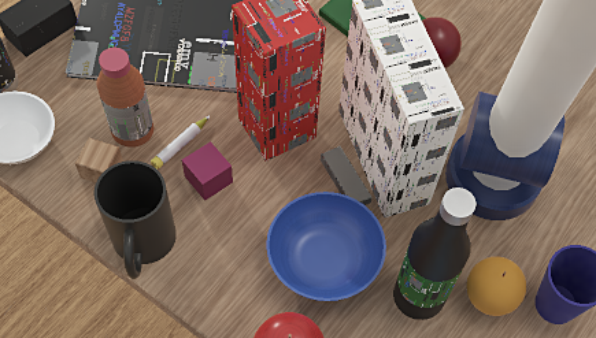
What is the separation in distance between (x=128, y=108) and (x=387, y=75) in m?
0.298

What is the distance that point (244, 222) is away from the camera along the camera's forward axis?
1.009 meters

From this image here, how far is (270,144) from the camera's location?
40.14 inches

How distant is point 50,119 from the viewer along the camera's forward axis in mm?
1039

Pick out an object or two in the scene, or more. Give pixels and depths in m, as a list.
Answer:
- bowl (11, 127): 1.055 m
- marker (178, 144): 1.042 m
- box (396, 101): 0.856 m
- cup (574, 282): 0.957 m

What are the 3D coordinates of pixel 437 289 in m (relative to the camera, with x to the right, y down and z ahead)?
(0.142, 0.122, 0.874)

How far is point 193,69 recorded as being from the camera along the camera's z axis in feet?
3.601

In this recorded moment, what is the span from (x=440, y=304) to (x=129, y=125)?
1.318 feet

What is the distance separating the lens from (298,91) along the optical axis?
3.128 ft

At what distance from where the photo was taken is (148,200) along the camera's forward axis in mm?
992

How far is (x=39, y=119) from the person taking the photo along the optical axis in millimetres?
1055

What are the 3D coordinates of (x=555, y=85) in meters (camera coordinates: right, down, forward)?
(0.231, -0.075, 0.772)

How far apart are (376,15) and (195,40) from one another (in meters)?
0.304

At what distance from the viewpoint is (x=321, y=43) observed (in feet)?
2.953
